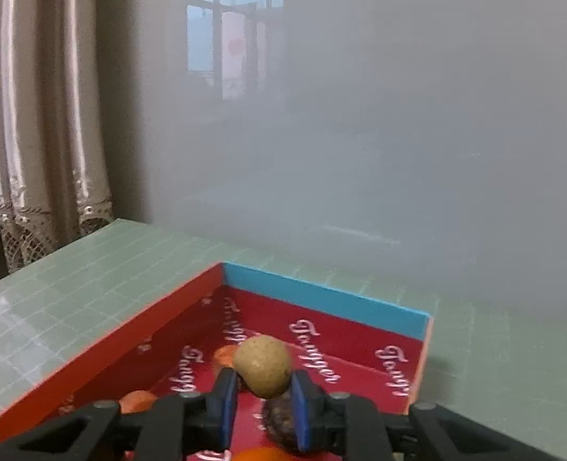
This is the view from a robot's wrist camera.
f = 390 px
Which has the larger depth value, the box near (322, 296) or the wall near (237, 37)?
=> wall
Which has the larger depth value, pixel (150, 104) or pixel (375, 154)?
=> pixel (150, 104)
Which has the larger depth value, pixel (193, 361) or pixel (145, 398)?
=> pixel (193, 361)
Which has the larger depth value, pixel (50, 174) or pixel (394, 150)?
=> pixel (50, 174)
